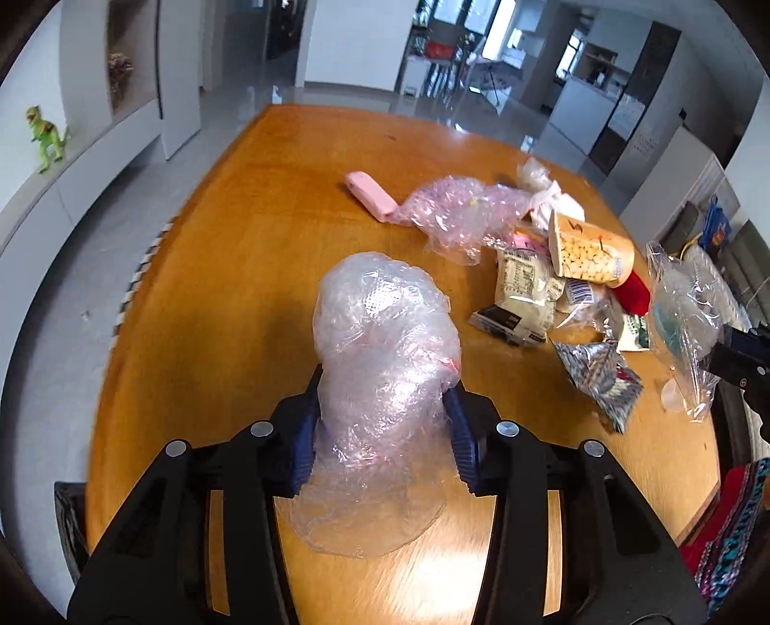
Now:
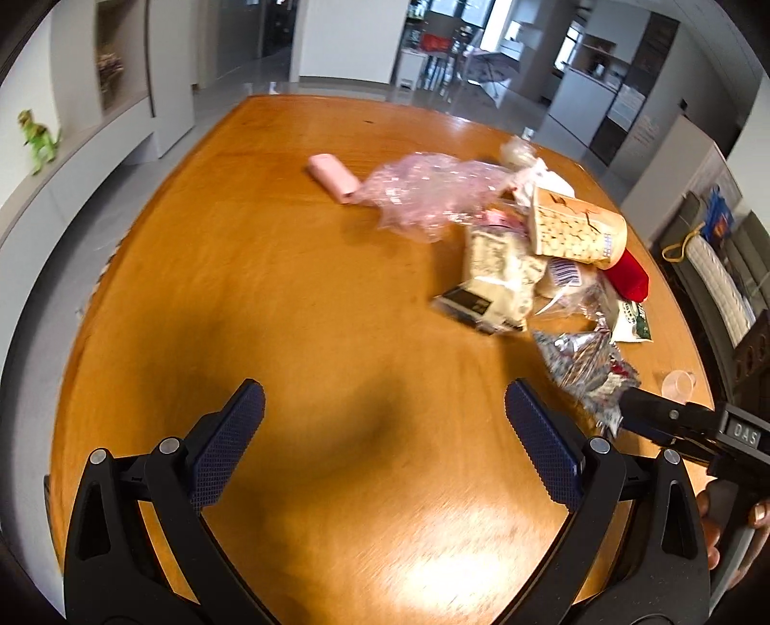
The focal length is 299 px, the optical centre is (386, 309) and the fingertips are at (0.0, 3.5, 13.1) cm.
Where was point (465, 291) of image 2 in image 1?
[500, 309]
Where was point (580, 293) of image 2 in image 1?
[592, 308]
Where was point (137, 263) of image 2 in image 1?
[176, 276]
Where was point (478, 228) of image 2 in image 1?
[508, 251]
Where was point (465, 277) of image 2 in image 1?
[498, 296]
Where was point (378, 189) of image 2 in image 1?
[418, 211]
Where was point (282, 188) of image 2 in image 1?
[320, 204]
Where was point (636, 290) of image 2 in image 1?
[639, 305]
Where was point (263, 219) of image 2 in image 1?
[305, 235]
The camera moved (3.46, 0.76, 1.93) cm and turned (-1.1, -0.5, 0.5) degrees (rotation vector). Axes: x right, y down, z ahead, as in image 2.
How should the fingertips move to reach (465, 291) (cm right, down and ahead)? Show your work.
Same point in image 1: (500, 309)
Lens distortion: too large to triangulate
Estimated depth: about 19.6 cm
Right of the camera = (x - centre x) * depth / focal length = (465 - 386) * 19.6 / 299 = 5.2 cm
Down from the camera = (y - centre y) * depth / focal length = (291 - 309) * 19.6 / 299 = -1.2 cm
Offset = (right, down, depth) - fingertips = (5.2, -1.2, 19.6) - (0.0, 3.5, 13.1) = (5.2, -4.7, 6.5) cm
Between the fingers? no
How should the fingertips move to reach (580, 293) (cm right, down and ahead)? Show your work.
Same point in image 1: (592, 308)
Lens distortion: too large to triangulate
Estimated depth: about 22.3 cm
Right of the camera: about 17.1 cm
Down from the camera: about -1.4 cm
Offset = (right, down, depth) - fingertips = (17.1, -1.4, 22.3) - (0.0, 3.5, 13.1) = (17.1, -4.9, 9.2) cm
Between the fingers? no
